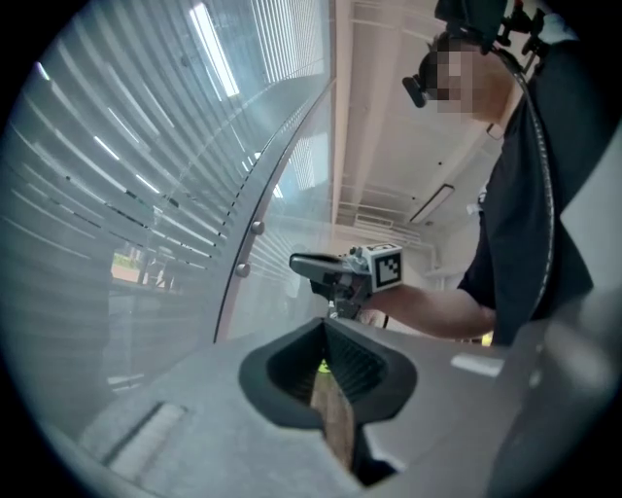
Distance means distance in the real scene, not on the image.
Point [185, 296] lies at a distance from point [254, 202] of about 23.4 centimetres.
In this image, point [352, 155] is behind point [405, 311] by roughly 207.8 centimetres.
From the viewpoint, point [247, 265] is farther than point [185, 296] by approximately 10.3 centimetres.
